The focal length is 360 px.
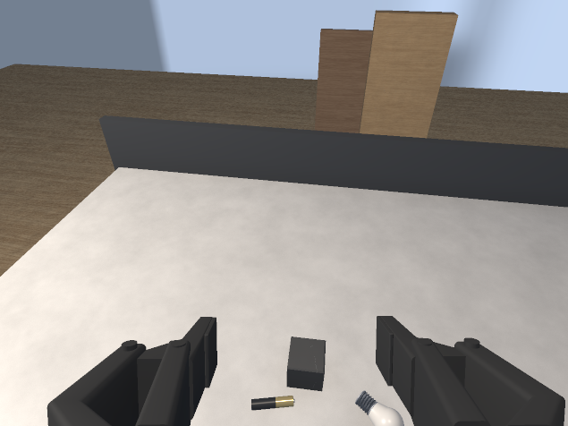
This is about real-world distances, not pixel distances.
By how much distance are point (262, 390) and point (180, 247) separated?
272 mm

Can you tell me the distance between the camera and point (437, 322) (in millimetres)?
462

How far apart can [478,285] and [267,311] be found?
11.97 inches

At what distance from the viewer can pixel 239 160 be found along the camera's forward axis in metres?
0.724

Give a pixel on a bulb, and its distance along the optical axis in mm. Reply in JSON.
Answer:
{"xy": [379, 413], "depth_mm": 348}

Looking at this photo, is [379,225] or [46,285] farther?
[379,225]

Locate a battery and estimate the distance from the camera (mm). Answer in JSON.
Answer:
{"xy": [272, 403], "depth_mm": 370}

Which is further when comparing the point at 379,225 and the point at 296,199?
the point at 296,199

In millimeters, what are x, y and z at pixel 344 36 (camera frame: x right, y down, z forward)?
(438, -1274, 2582)

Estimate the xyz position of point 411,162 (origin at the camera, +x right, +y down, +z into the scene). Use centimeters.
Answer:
(23.8, -9.4, 66.7)

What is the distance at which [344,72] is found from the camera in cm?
272.9

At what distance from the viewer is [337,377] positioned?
0.402 meters

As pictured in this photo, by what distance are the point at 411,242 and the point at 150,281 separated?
0.412 meters

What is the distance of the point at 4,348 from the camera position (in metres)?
0.429

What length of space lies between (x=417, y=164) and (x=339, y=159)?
14.4cm

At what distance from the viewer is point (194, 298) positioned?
49.2 cm

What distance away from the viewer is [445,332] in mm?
450

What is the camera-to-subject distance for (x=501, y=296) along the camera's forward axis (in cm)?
49.7

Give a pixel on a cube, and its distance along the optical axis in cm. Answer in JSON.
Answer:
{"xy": [306, 363], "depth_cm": 37.4}

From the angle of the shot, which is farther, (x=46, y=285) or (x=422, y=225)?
(x=422, y=225)
